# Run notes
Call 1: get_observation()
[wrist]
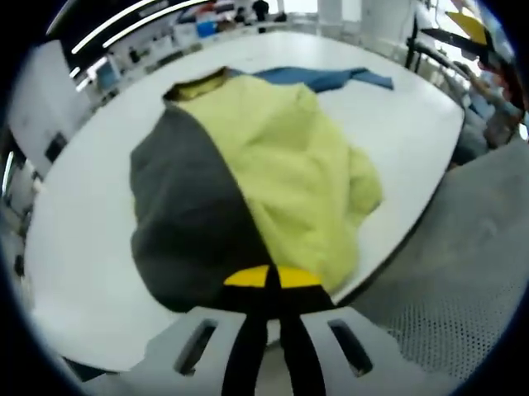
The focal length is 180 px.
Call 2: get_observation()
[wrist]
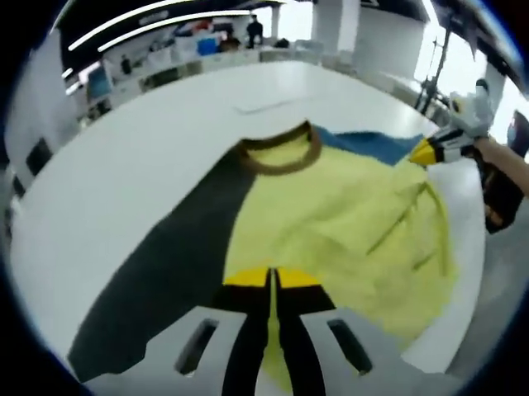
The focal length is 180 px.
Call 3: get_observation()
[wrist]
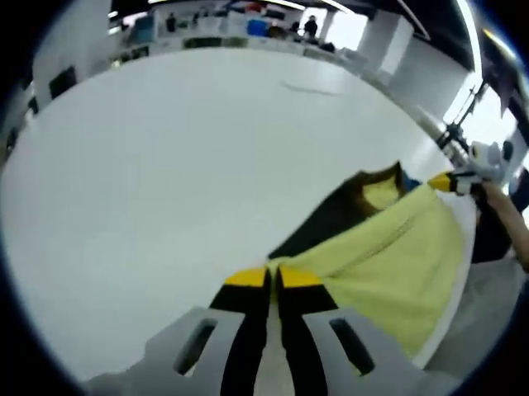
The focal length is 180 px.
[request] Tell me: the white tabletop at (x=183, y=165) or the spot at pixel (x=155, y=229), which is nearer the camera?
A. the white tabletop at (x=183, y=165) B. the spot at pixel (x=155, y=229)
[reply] B
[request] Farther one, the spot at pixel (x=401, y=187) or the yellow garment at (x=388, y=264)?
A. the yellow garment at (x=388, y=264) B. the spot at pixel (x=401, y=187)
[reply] B
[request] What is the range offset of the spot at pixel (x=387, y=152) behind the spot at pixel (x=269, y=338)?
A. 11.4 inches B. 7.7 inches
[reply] B
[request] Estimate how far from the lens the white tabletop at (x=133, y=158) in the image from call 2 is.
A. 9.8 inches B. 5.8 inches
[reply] A
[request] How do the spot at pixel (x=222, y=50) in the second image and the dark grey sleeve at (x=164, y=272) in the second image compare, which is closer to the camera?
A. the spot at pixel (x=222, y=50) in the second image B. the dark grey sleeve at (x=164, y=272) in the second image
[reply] B
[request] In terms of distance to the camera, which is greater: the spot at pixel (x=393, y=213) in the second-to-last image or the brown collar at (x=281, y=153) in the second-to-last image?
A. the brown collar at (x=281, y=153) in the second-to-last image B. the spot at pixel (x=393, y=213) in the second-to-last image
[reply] A
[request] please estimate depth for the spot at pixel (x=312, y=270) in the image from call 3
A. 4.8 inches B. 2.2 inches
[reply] A
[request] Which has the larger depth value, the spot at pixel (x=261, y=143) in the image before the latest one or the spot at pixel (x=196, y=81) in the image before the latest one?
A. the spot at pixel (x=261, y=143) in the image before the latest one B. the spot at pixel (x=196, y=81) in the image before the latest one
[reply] B
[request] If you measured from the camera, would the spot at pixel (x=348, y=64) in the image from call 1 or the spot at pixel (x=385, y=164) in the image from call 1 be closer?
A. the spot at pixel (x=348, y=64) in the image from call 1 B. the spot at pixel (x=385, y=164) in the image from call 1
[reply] B
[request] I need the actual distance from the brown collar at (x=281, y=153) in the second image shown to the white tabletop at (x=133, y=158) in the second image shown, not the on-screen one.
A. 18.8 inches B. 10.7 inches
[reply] B
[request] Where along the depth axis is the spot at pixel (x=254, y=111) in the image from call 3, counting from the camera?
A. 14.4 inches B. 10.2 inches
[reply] B
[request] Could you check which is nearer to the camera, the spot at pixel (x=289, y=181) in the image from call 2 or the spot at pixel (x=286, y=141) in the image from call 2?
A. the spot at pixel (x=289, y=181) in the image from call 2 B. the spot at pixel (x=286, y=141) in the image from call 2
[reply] A
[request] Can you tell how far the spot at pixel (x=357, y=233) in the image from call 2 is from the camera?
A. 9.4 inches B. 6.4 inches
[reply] B
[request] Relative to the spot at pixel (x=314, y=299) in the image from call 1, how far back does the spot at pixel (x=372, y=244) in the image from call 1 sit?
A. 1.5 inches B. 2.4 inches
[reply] B
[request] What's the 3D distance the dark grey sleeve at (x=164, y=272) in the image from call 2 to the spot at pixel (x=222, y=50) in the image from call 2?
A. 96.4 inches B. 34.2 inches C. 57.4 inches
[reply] A
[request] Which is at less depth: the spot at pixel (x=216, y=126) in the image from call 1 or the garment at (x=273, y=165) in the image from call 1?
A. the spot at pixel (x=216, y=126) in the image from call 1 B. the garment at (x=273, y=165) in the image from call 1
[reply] B
